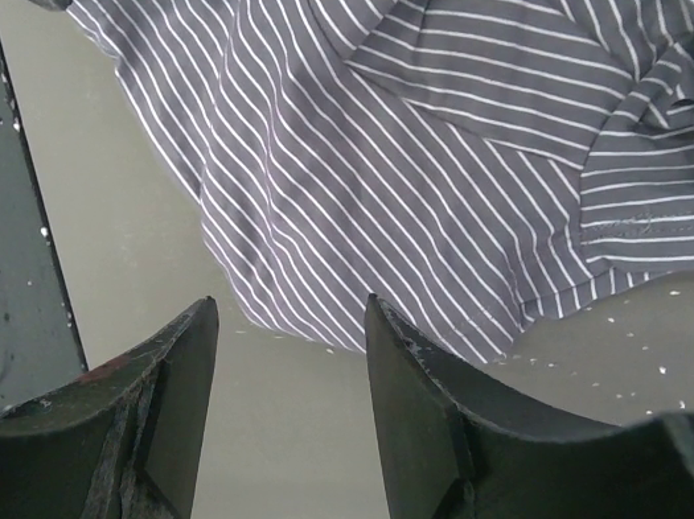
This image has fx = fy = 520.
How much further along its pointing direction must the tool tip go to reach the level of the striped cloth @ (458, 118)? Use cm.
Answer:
7.4 cm forward.
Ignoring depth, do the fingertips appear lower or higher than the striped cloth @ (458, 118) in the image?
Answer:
In the image, the fingertips appear lower than the striped cloth @ (458, 118).
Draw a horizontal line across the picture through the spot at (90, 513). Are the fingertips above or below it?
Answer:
In the picture, the fingertips are above the spot at (90, 513).
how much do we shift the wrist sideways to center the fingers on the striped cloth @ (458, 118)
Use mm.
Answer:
It's 60 mm to the right.
